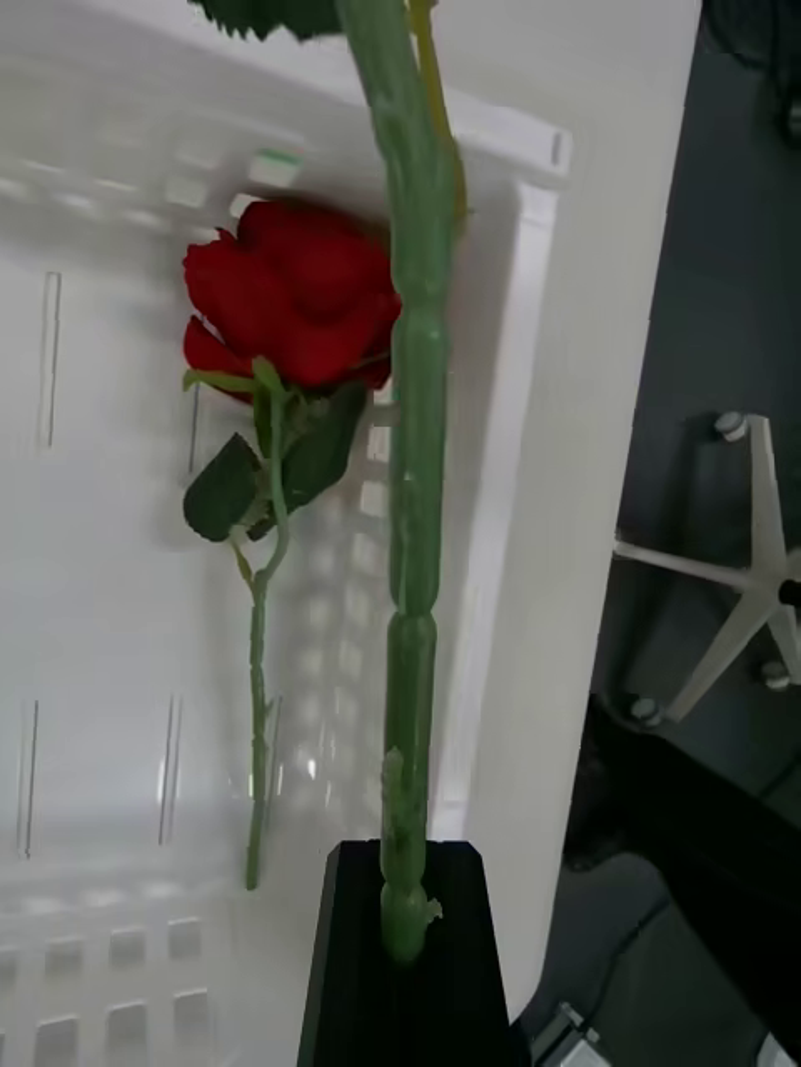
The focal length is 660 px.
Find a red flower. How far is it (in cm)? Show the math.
Position in the image: (292, 309)
Endpoints: (277, 372), (305, 202)
Size in the image = √((305 - 277)² + (372 - 202)²) = 172 px
True size ≈ 6.2 cm
Distance from the camera = focal length × true size / size in the image = 660 × 6.2 / 172 = 23.8 cm
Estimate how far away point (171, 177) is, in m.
0.231
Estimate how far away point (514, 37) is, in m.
0.319
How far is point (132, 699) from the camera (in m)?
0.296
